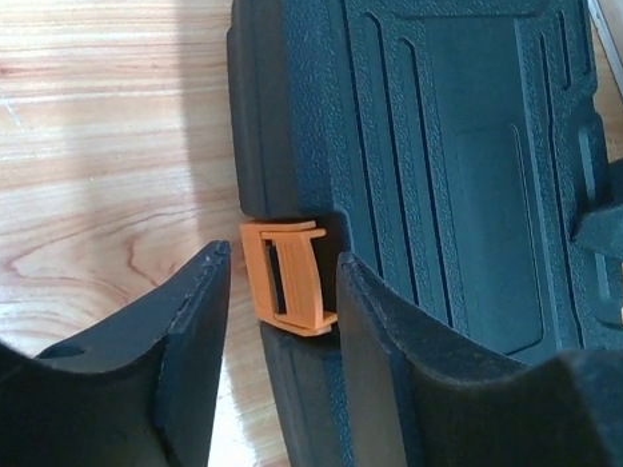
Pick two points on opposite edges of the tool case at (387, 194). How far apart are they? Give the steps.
Actual span ≈ 14.2 cm
Opposite edges: (246, 214), (608, 164)
Span in pixels = sqrt((608 - 246)^2 + (214 - 164)^2) = 365 px
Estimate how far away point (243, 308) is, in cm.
21.2
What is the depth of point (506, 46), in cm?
18.3
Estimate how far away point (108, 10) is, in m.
0.195
